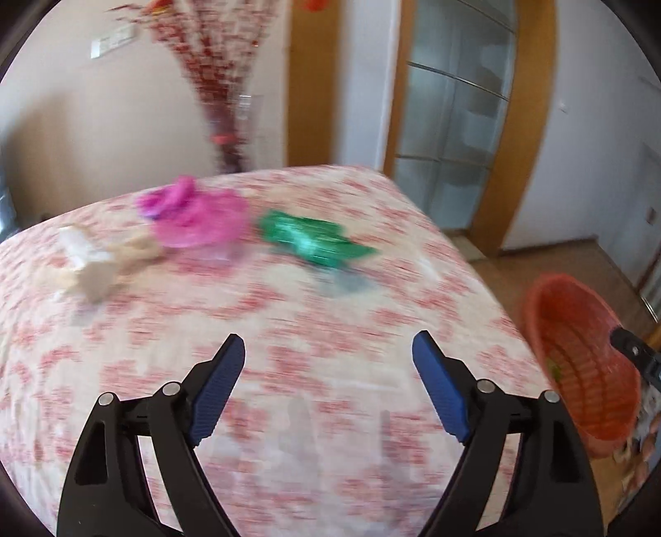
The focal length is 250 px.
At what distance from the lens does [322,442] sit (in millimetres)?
129

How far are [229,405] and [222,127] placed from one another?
50.5 centimetres

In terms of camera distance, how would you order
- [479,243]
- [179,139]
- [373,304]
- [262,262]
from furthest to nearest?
[479,243] → [179,139] → [262,262] → [373,304]

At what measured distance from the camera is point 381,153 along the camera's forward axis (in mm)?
885

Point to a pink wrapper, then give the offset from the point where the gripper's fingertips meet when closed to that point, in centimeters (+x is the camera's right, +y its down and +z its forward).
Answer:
[194,215], offset (-14.2, -9.1, 10.7)

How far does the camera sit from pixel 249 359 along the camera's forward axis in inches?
6.65

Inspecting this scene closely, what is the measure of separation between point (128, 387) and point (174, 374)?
1.74 inches

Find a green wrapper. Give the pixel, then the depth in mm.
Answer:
(314, 244), 233 mm

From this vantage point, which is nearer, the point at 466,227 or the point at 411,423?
the point at 411,423

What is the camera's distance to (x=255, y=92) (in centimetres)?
63.3

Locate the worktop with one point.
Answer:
[289,331]

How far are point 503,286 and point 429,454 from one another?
5.344 feet

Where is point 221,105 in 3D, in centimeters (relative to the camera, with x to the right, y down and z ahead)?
(-21.4, -32.4, 39.6)

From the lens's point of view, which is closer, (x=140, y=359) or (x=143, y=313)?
(x=140, y=359)

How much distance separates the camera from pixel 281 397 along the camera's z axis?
150 mm

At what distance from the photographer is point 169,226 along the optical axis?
232 mm

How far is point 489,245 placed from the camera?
154.0 centimetres

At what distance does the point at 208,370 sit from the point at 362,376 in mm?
115

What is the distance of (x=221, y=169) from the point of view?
50.2 centimetres

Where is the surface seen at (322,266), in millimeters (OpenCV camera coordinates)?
(-7, -2, 249)
